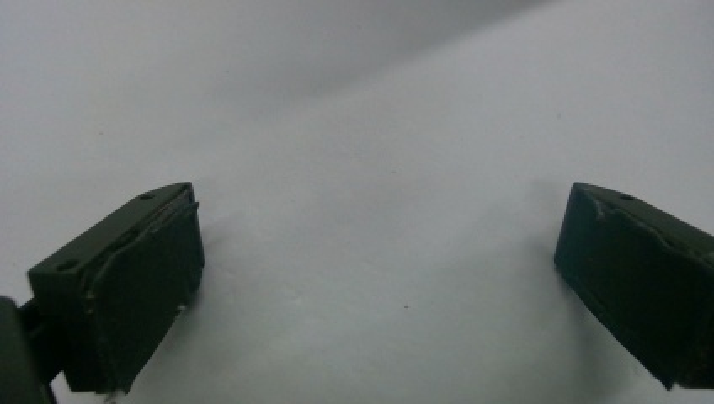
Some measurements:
How far back from the lens is the spot at <586, 179>? Use centimeters. Digits only. 10.8
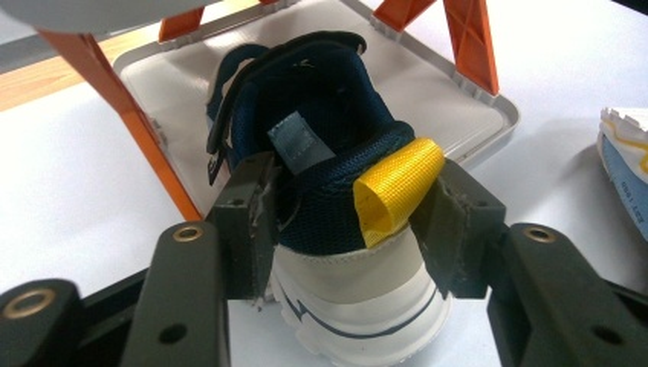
How far back from the lens is the spot at <119, 179>? Use centimeters. Digits only. 23.4
